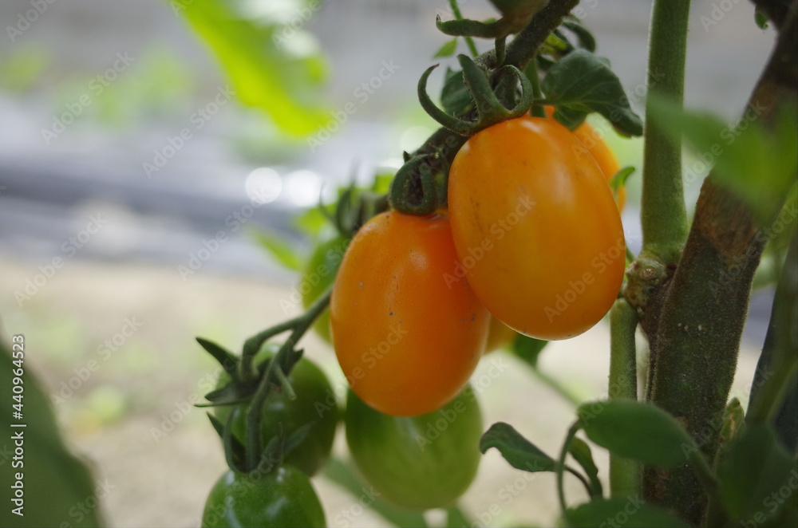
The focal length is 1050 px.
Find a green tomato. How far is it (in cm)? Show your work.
Location: (417, 450)
Edges: (349, 447), (479, 455)
Apparent span = √((479 - 349)² + (455 - 447)²) = 130 px
Actual span ≈ 2.9 cm
Depth = focal length · actual span / apparent span = 1050 · 2.9 / 130 = 23.4 cm
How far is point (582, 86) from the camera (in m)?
0.190
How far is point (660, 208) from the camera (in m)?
0.191
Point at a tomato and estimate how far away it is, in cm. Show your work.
Location: (536, 227)
Edges: (499, 124), (574, 334)
Apparent span = √((574 - 499)² + (334 - 124)²) = 223 px
Actual span ≈ 3.6 cm
Depth = focal length · actual span / apparent span = 1050 · 3.6 / 223 = 17.0 cm
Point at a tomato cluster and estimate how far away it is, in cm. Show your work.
Location: (481, 265)
Edges: (347, 375), (613, 157)
Apparent span = √((613 - 347)² + (375 - 157)²) = 344 px
Actual span ≈ 5.7 cm
Depth = focal length · actual span / apparent span = 1050 · 5.7 / 344 = 17.4 cm
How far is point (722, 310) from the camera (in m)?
0.166
